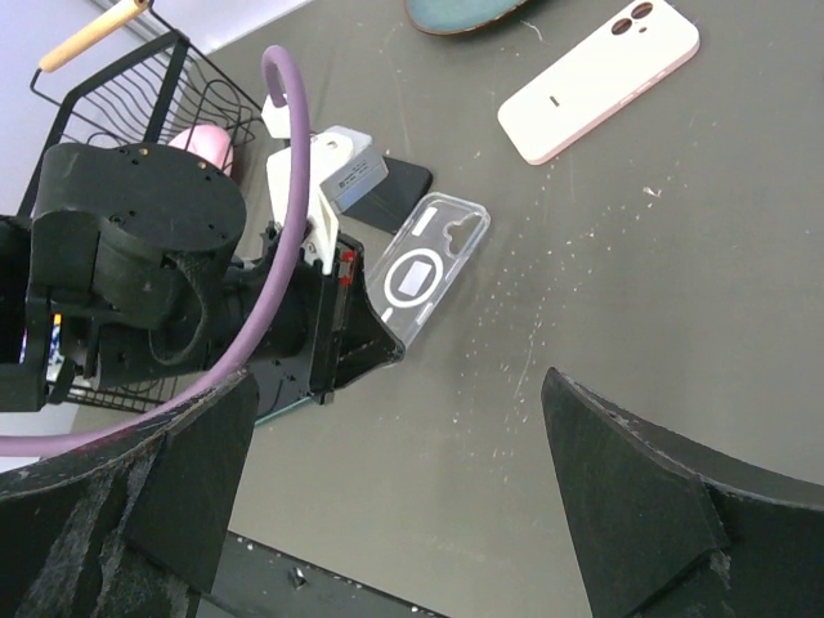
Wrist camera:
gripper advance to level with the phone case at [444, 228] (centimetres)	26.7
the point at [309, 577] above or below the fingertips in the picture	below
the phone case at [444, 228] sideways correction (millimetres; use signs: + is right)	34
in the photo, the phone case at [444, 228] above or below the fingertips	above
